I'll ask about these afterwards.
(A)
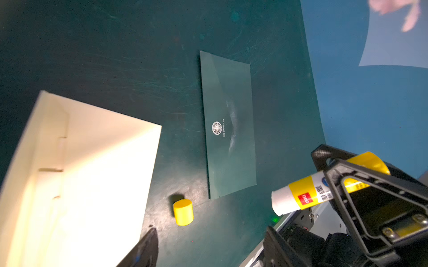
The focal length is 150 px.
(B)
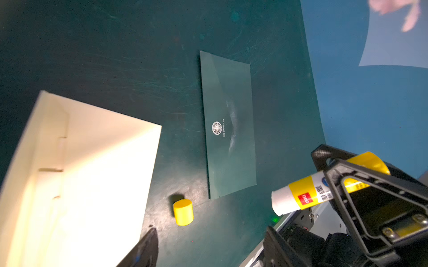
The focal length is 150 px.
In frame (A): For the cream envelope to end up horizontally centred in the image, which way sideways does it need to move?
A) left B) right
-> B
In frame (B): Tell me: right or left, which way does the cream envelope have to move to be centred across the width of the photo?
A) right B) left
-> A
